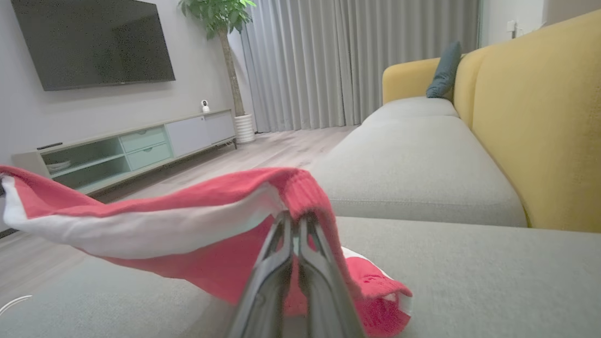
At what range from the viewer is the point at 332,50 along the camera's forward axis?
12.359ft

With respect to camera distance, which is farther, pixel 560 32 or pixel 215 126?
pixel 215 126

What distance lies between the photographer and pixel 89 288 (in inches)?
14.77

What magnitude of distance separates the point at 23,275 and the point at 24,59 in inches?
59.62

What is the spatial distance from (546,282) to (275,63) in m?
4.248

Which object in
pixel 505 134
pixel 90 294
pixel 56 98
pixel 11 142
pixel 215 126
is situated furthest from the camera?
pixel 215 126

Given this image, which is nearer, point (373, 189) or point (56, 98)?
point (373, 189)

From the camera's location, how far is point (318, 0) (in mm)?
3637

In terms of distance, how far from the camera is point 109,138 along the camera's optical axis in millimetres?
2049

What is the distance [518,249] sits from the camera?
32.2 cm

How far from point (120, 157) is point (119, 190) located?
1.355 ft

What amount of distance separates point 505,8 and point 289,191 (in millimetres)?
2762

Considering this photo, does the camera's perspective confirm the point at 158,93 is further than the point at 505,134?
Yes

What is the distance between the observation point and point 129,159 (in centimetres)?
215.5

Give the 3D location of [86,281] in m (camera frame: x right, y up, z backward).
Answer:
(-0.346, -0.180, -0.399)

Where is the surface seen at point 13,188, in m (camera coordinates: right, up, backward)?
(-0.215, -0.013, -0.187)

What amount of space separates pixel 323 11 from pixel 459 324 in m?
4.060

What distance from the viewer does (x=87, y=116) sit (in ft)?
7.010

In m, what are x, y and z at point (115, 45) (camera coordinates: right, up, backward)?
(-1.600, 1.069, -2.345)

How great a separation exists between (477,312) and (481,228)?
19.3 cm

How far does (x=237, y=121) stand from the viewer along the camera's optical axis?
140.67 inches

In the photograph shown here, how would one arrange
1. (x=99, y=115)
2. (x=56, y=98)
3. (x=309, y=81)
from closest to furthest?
(x=56, y=98)
(x=99, y=115)
(x=309, y=81)

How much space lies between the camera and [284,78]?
4.132m
